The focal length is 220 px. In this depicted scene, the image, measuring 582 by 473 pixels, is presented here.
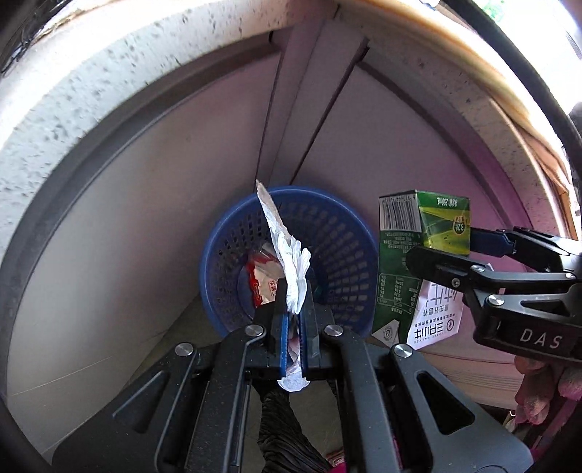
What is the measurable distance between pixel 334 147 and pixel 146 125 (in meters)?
0.215

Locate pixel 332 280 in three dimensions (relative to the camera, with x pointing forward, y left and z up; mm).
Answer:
(399, -76, -92)

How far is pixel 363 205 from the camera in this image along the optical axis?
0.299 m

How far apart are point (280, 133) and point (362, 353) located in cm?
28.4

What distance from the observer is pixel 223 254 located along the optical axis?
1.011ft

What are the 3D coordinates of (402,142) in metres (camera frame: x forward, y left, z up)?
(0.195, -0.113, 0.089)

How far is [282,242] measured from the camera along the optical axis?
0.369 ft

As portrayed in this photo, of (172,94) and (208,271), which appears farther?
(208,271)

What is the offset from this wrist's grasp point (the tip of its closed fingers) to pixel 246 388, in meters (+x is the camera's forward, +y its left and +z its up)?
(-0.075, 0.013, -0.014)

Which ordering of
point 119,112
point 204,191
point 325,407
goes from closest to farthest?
point 119,112 → point 204,191 → point 325,407

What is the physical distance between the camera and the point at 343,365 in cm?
6.2

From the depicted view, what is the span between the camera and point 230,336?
7.4 cm

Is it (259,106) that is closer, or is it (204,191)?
(259,106)

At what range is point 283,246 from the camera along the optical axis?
0.368ft

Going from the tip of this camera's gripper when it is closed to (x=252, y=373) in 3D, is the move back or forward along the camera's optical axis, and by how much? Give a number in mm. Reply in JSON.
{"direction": "back", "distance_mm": 66}

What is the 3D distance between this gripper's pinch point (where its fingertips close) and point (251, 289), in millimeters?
325

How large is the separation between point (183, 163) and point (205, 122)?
39mm

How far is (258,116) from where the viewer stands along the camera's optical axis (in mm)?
208

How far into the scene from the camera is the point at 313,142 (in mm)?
280

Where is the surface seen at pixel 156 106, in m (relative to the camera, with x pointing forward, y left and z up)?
(0.098, 0.078, 0.072)

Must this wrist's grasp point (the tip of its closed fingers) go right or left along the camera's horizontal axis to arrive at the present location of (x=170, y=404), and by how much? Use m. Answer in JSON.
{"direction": "left", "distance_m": 0.032}

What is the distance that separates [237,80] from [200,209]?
0.526ft

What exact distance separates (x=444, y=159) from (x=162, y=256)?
0.329 m

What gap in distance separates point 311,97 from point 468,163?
18.1 cm

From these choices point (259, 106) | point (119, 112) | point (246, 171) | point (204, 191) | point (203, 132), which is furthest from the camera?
point (246, 171)

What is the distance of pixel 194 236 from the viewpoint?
0.967ft
